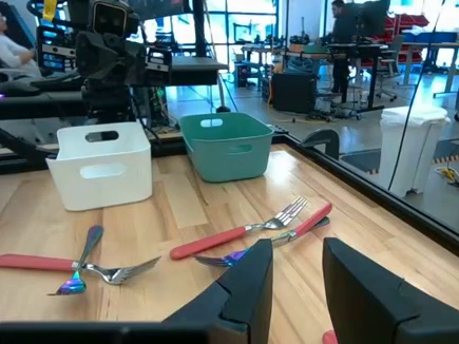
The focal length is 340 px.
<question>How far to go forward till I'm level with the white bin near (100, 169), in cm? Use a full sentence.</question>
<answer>The approach depth from the fingertips to the white bin near (100, 169) is about 36.0 centimetres.</answer>
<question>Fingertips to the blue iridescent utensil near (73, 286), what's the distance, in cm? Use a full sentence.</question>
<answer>Right now, the blue iridescent utensil near (73, 286) is 29.7 centimetres from the gripper tips.</answer>
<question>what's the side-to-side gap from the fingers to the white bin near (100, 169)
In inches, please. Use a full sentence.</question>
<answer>The lateral move that lines the hand up with the white bin near (100, 169) is 9.7 inches to the left.</answer>
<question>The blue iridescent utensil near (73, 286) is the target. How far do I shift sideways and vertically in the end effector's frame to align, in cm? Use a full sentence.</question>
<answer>In the tool frame, pointing the fingers straight at the blue iridescent utensil near (73, 286) calls for a shift of 19.6 centimetres to the left and 14.1 centimetres down.</answer>
